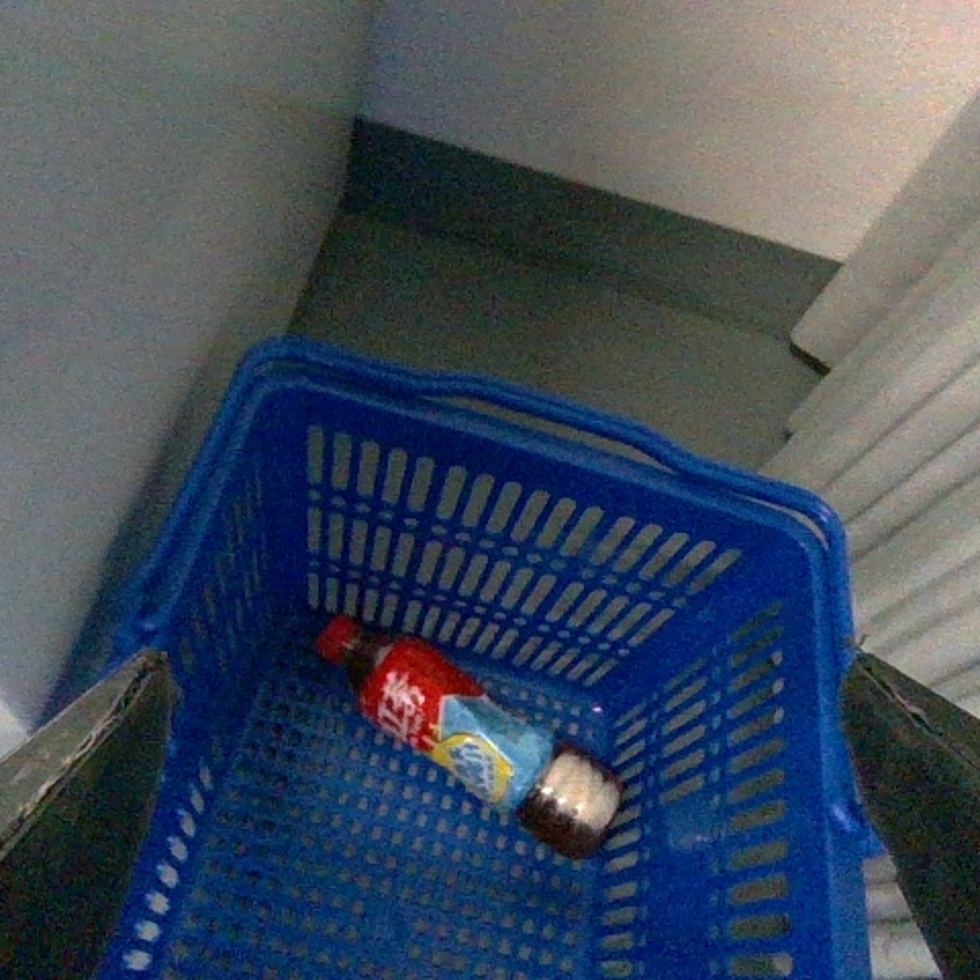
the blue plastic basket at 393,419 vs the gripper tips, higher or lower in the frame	higher
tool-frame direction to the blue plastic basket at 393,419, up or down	down
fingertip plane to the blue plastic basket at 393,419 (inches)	12.1
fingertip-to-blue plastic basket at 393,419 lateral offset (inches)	1.1 to the left
